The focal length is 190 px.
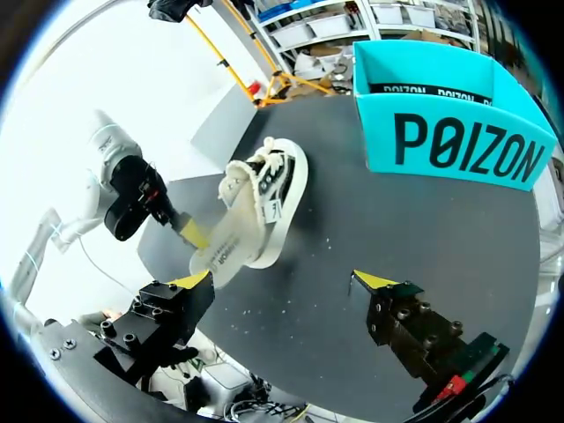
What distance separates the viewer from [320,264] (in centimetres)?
27.0

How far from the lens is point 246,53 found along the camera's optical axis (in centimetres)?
154.8

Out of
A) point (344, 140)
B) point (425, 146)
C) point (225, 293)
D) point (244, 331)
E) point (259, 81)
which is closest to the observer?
point (425, 146)

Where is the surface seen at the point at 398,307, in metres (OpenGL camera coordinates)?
(0.046, -0.039, -0.056)

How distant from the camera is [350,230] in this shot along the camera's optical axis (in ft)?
0.897

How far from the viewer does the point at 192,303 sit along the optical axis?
79 millimetres

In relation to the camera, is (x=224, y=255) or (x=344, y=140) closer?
(x=224, y=255)

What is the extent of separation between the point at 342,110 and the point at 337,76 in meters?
1.343

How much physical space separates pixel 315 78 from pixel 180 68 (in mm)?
1629

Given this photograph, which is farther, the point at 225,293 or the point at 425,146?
the point at 225,293

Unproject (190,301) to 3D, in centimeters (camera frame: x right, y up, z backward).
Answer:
(-4.7, -4.7, -7.8)

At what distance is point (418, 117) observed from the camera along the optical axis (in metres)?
0.164

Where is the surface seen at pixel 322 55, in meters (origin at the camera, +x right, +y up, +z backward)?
(0.447, 1.786, -1.568)

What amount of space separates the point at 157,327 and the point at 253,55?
2417 millimetres

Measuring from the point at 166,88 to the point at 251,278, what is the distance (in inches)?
66.76

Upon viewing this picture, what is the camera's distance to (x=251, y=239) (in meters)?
0.269

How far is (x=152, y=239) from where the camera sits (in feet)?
1.862

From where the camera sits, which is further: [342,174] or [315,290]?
[342,174]

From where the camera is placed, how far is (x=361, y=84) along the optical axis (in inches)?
9.36

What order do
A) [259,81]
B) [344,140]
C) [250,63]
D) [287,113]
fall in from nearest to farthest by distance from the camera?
[344,140], [287,113], [250,63], [259,81]

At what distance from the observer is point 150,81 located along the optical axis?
96.1cm

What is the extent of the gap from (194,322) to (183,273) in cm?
39.3

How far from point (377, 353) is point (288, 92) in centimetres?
244.9
